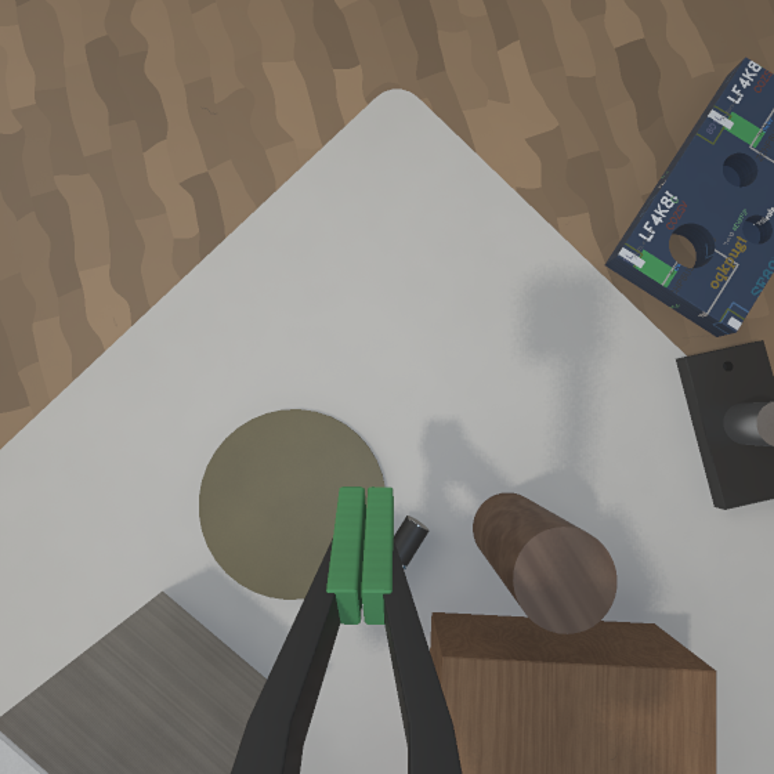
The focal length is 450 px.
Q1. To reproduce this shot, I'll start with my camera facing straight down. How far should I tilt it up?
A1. 4 degrees

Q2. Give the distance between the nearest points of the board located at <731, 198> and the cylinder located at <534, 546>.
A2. 14 centimetres

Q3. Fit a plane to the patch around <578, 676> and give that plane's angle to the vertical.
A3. 90 degrees

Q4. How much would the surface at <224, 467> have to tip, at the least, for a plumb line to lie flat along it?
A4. 90 degrees

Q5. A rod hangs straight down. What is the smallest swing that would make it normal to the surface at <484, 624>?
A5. 90 degrees

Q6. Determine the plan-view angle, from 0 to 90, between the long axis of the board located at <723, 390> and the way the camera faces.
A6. 15 degrees

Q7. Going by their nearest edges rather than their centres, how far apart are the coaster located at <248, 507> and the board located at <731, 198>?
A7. 17 centimetres

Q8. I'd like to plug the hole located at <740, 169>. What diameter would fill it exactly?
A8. 2 centimetres

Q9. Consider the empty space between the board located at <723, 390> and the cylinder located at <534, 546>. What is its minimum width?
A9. 9 centimetres

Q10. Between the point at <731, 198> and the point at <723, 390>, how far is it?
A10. 11 centimetres

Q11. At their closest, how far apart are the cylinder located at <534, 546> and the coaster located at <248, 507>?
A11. 5 centimetres

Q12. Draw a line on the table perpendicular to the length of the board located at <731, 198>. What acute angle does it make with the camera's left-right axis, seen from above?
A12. 31 degrees

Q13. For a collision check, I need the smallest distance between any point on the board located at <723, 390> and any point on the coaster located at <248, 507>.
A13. 18 centimetres

